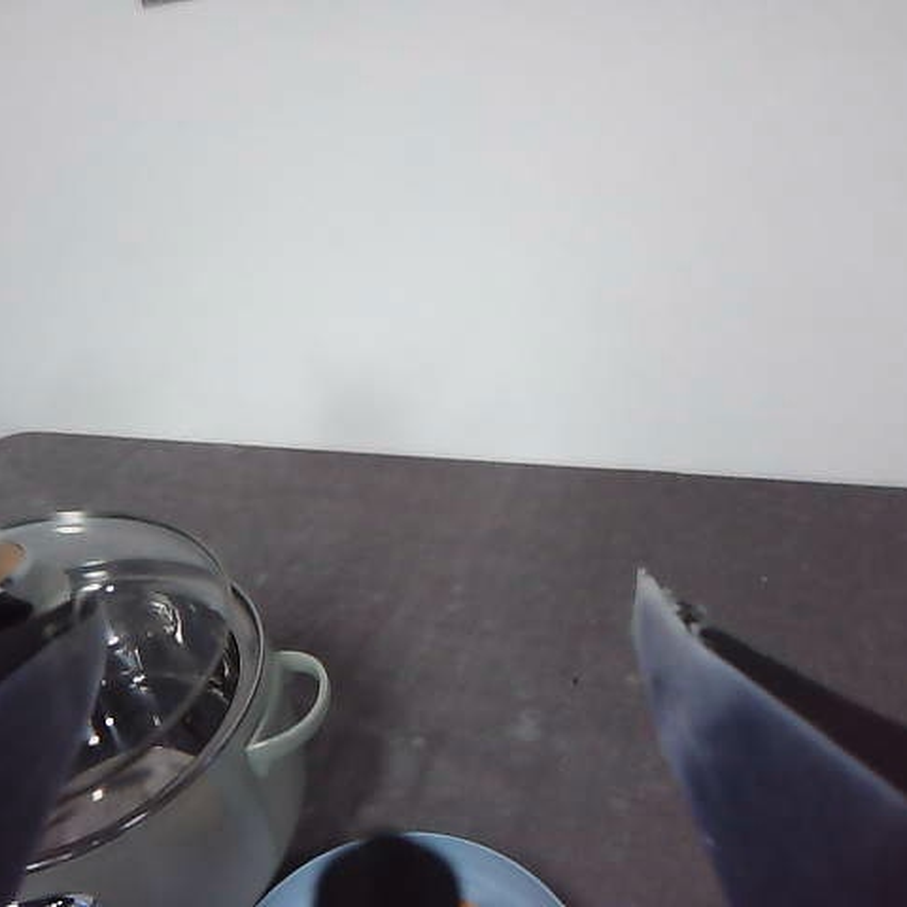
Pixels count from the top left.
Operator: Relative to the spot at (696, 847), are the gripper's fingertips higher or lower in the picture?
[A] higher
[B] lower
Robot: [A]
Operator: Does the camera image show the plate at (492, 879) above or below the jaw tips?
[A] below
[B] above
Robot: [A]
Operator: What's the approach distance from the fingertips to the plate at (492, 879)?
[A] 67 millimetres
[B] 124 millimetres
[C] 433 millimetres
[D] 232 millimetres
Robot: [D]
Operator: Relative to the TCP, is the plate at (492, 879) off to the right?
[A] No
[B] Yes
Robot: [B]
